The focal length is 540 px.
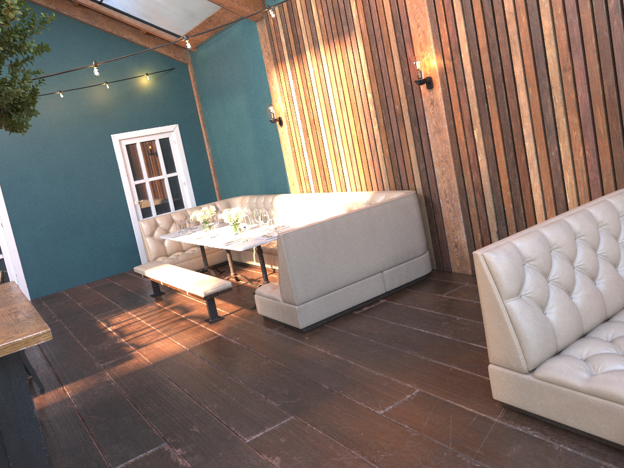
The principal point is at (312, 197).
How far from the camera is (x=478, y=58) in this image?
14.8ft

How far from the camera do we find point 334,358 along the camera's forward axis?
12.6 ft

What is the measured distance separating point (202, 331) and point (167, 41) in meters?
5.83

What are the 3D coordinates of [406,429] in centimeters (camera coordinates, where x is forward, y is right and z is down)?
(282, 49, 121)

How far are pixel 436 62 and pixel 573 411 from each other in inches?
129

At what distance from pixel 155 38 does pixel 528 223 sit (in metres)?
6.96

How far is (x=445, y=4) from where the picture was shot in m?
4.65

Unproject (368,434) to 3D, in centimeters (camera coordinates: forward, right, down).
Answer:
(284, 30, 124)

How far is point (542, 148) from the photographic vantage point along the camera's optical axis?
4.20 meters

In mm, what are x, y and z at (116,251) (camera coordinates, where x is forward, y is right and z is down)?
(8711, -3155, 868)

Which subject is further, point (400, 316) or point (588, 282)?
point (400, 316)

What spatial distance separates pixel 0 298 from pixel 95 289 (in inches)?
191

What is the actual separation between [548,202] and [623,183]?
610 mm

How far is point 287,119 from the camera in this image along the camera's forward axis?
23.4ft

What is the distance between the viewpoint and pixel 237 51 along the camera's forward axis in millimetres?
7931

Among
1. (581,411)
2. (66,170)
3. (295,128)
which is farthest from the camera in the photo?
(66,170)

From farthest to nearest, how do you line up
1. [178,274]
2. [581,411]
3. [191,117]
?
[191,117], [178,274], [581,411]

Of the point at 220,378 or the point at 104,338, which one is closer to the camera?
the point at 220,378

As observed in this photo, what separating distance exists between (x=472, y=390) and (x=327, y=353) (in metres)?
1.22

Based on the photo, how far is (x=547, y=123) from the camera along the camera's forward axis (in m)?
4.12

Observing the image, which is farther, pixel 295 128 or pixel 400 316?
pixel 295 128

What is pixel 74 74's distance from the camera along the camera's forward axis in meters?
8.39

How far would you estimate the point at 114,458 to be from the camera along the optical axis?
10.2 ft
